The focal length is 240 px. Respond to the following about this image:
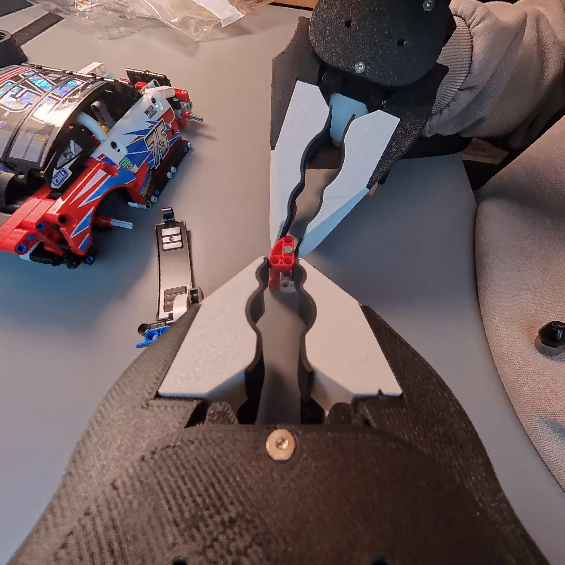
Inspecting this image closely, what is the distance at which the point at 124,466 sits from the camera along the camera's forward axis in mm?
50

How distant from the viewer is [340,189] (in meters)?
0.14

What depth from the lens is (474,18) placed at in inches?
7.62

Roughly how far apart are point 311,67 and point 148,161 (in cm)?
14.9

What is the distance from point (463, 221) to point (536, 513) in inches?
8.28

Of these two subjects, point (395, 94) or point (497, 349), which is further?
point (497, 349)

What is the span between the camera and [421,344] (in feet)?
0.55

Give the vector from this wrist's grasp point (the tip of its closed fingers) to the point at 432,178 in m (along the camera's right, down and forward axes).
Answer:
(0.160, -0.097, 0.100)

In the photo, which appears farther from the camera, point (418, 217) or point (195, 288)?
point (418, 217)

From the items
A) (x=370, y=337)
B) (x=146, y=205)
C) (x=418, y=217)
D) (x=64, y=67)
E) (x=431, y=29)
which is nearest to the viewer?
(x=370, y=337)

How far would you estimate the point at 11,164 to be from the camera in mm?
144

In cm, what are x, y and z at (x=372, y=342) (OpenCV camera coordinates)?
(3.0, 2.0, 7.9)

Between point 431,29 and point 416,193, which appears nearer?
point 431,29

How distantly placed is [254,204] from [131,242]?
108mm

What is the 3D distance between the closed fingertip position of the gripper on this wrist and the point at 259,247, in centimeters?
5.1

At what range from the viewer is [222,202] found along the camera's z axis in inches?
8.57

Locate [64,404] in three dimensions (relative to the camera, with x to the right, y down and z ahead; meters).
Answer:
(-0.125, 0.070, 0.137)

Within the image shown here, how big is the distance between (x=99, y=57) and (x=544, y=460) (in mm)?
602

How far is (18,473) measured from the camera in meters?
0.12

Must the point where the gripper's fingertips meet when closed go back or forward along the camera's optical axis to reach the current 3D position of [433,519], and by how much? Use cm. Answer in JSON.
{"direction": "back", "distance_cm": 11.2}

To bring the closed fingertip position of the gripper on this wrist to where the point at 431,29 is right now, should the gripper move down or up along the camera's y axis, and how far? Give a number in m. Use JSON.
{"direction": "up", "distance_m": 0.118}

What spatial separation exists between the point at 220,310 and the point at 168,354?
0.081 feet

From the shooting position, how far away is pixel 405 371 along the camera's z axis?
2.75 inches

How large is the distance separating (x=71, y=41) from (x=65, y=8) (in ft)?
0.18

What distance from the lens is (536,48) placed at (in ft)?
0.68

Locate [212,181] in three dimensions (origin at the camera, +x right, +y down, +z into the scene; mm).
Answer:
(-68, -98, 229)

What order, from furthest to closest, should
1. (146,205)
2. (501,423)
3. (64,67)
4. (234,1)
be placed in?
(234,1) > (64,67) > (146,205) > (501,423)
